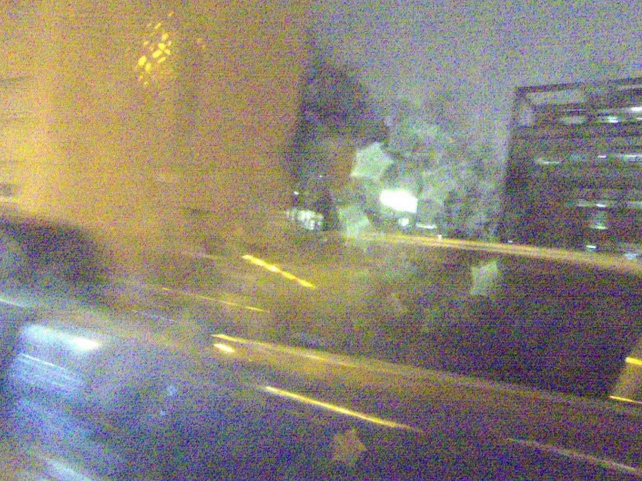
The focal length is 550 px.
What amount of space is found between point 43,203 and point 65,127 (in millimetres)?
2494

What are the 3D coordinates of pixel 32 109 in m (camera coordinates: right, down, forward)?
(-9.47, -4.11, 18.38)

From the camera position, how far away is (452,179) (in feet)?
129

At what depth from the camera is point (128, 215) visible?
66.2 feet

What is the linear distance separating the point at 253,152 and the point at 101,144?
7657 mm

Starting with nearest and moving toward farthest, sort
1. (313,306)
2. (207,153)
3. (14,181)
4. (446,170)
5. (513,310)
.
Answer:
(513,310) → (313,306) → (14,181) → (207,153) → (446,170)

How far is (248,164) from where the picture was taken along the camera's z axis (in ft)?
82.4

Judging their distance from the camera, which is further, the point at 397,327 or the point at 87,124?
the point at 87,124

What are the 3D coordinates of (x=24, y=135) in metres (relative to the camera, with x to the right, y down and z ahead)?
(-9.84, -3.35, 18.57)

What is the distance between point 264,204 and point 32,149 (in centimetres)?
1049

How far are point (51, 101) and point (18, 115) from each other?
2.30 metres

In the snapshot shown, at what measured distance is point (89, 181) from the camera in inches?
741

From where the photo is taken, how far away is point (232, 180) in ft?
79.9

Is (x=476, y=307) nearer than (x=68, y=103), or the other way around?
(x=476, y=307)

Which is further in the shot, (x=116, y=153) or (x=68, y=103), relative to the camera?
(x=116, y=153)

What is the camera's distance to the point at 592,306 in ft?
5.68

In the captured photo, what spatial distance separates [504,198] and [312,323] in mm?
35008

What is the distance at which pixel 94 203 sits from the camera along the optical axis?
62.5 ft

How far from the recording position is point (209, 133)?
23131 millimetres

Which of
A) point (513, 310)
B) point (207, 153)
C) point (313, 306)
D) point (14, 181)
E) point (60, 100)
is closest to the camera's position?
point (513, 310)

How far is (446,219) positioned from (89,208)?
25832mm

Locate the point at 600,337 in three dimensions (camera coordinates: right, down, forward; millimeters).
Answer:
(865, 289, 1666)

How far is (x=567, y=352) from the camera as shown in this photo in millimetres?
1685
